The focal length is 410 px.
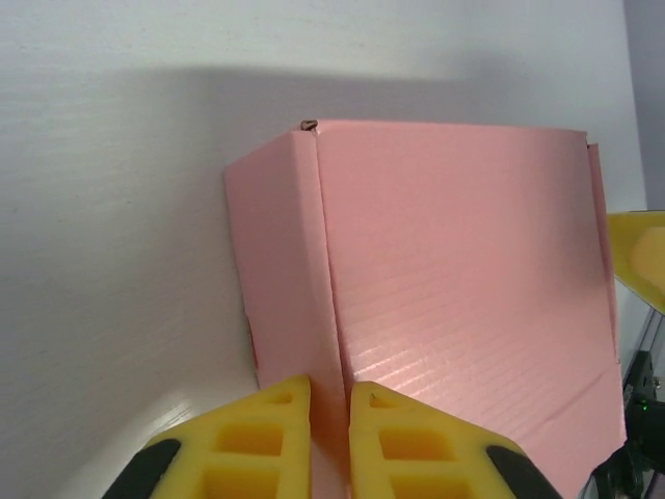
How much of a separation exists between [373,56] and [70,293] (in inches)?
5.13

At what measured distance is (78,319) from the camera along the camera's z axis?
3.41 inches

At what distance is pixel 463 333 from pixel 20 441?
106 mm

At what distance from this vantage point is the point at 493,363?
0.122 m

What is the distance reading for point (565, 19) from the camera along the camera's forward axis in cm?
31.1

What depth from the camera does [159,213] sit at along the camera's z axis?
99mm

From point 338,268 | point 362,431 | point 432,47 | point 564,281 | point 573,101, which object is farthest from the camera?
point 573,101

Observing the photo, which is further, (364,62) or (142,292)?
(364,62)

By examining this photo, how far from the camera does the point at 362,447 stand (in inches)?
2.46

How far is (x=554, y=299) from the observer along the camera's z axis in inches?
5.73

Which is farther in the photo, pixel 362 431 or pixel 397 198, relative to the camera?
pixel 397 198

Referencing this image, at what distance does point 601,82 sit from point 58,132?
17.23 inches

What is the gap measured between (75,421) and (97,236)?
0.040m

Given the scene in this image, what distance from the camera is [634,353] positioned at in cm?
42.0

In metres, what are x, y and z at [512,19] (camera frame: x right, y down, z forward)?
(0.111, -0.139, 0.243)

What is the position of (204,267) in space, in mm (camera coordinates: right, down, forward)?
(-33, 5, 107)

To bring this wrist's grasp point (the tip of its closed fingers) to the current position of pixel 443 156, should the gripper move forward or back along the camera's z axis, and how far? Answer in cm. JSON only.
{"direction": "forward", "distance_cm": 2.0}

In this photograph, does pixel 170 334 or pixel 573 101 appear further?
pixel 573 101

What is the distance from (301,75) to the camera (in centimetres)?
13.1

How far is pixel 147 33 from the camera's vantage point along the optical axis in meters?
0.098

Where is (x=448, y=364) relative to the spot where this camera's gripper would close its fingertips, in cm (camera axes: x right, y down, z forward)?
(3.0, -0.4, 1.7)

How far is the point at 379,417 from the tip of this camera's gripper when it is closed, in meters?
0.023

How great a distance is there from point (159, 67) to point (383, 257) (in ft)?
0.238

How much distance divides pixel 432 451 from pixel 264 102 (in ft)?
0.331

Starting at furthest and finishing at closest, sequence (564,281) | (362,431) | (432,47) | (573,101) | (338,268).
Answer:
(573,101) → (432,47) → (564,281) → (338,268) → (362,431)

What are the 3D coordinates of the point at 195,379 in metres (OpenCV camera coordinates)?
(-0.034, 0.033, 0.104)

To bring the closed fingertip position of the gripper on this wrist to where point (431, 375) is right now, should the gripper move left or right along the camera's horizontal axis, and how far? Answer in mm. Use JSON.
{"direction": "right", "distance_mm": 25}
